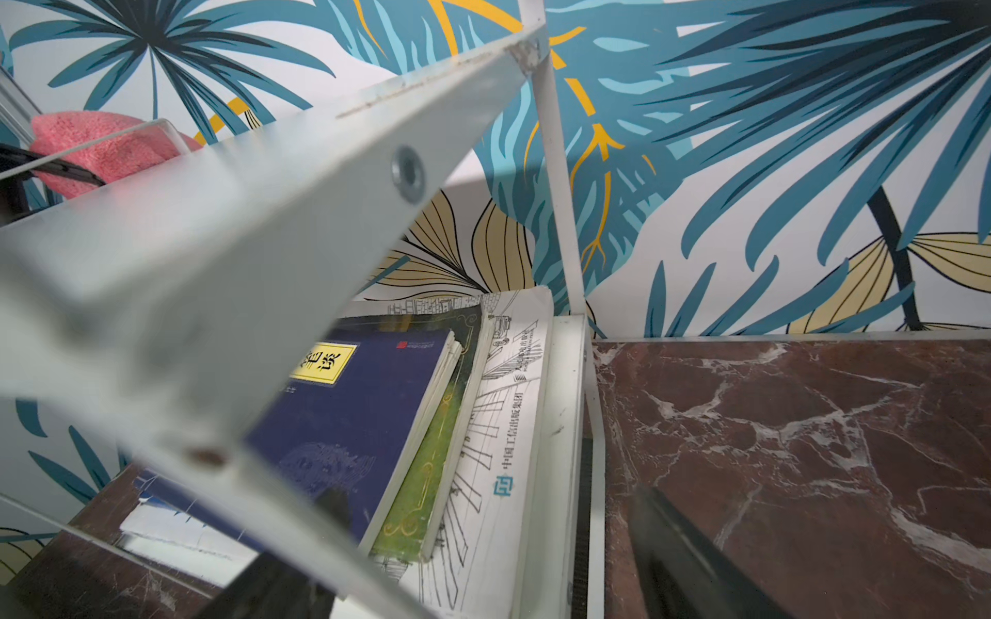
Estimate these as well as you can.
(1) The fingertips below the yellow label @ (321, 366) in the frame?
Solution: Yes.
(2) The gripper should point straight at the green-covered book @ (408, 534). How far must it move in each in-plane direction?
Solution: Left: 3.7 centimetres; down: 6.9 centimetres.
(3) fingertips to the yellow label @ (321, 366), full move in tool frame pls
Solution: Left: 11.9 centimetres; down: 5.9 centimetres; forward: 13.8 centimetres.
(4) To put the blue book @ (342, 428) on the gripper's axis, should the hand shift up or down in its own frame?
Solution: Down.
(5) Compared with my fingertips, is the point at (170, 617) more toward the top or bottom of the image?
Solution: Bottom.
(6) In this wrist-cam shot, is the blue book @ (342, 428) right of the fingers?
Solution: No.
